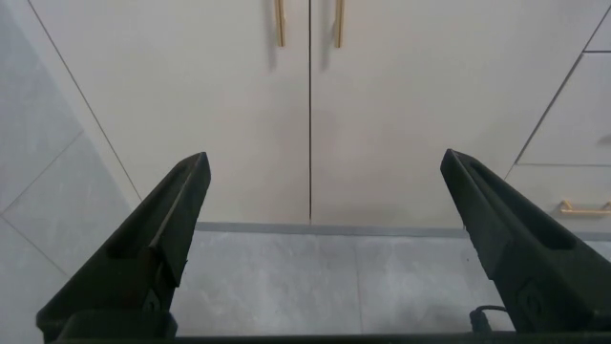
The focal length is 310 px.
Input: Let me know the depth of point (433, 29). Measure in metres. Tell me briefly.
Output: Somewhere near 0.426 metres.
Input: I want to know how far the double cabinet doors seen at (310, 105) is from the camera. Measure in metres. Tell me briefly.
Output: Roughly 0.521 metres.
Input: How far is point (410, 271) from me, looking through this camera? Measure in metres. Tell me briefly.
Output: That's 0.787 metres.
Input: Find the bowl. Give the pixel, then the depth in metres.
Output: I can't spot any bowl.
